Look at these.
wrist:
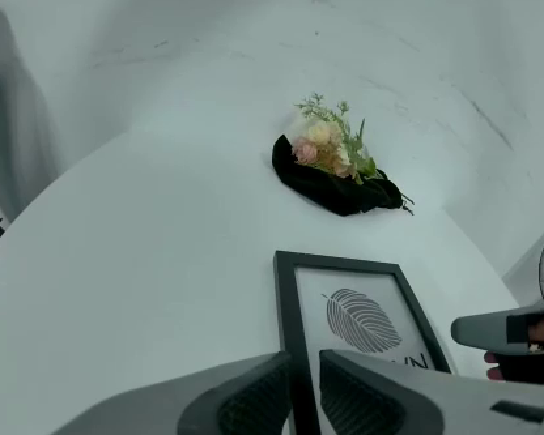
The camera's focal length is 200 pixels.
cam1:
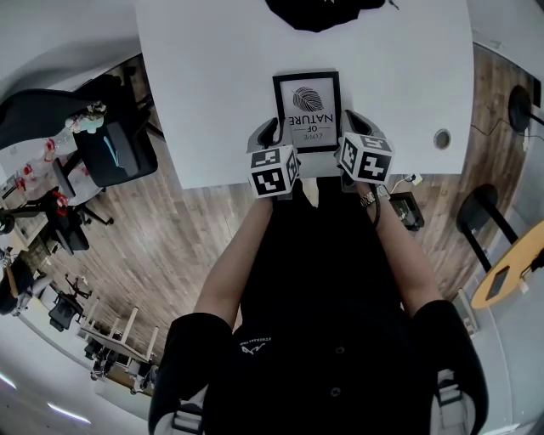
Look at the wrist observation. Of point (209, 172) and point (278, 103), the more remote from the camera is point (278, 103).
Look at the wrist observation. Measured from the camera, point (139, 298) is 134 millimetres away.
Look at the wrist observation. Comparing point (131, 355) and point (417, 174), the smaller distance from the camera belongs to point (131, 355).
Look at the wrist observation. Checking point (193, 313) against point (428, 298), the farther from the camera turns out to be point (428, 298).
